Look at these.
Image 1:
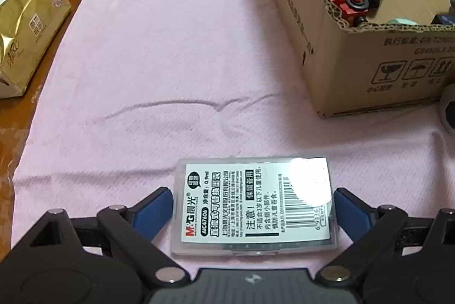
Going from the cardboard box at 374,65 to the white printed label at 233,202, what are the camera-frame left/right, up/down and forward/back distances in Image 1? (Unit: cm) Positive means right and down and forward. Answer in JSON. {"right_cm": -7.6, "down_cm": 7.2, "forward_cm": -0.3}
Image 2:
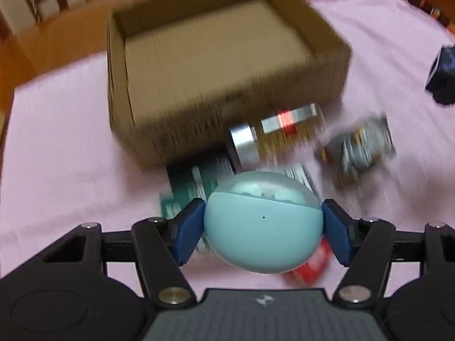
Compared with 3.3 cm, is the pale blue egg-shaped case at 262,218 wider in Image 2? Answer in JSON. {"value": true}
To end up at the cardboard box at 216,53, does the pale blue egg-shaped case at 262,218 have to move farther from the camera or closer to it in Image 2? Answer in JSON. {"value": "farther"}
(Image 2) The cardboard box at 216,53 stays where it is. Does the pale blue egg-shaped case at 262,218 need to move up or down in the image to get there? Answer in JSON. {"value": "up"}
